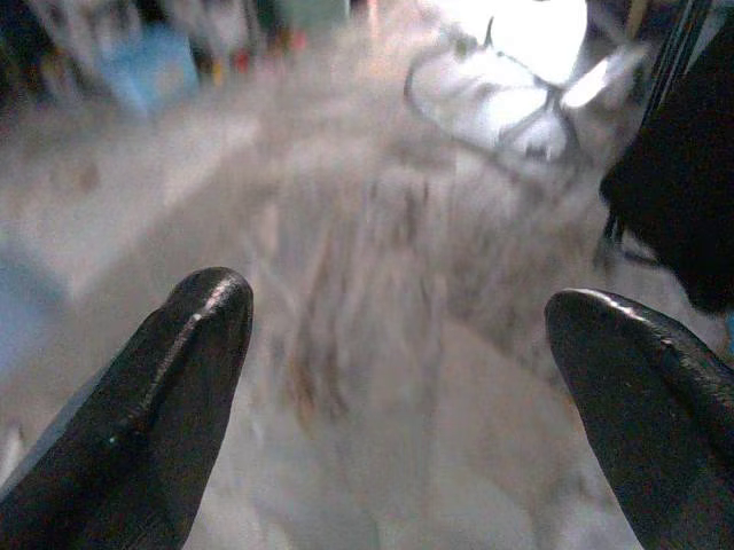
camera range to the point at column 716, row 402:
60 mm
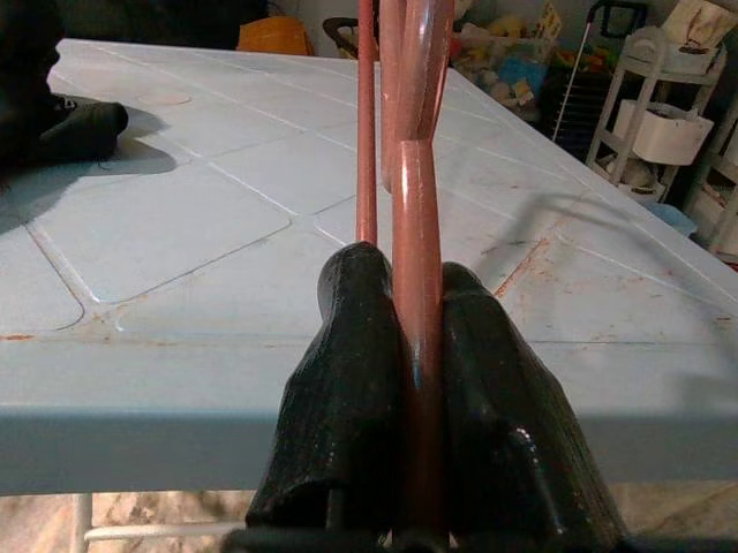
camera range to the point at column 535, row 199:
312 mm
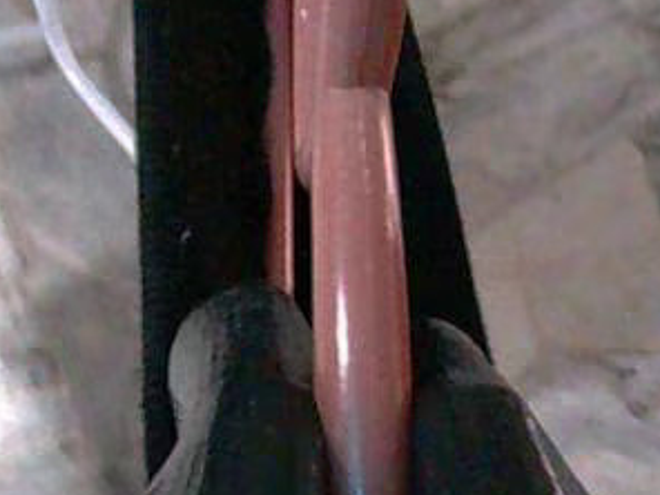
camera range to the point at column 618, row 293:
1052 mm
